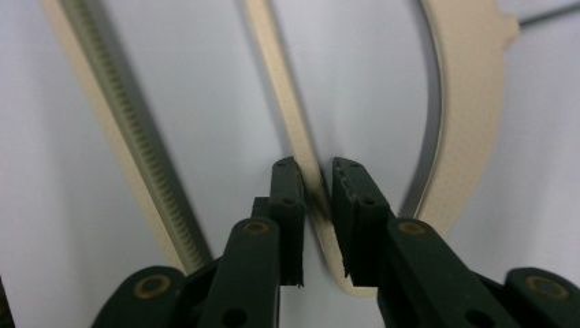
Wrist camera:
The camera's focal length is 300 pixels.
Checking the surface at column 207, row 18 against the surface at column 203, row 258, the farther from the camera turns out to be the surface at column 203, row 258.
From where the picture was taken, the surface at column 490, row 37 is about 9 cm away.
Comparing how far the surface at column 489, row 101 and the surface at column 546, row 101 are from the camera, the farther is the surface at column 546, row 101.
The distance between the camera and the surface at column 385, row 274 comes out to 7 cm.
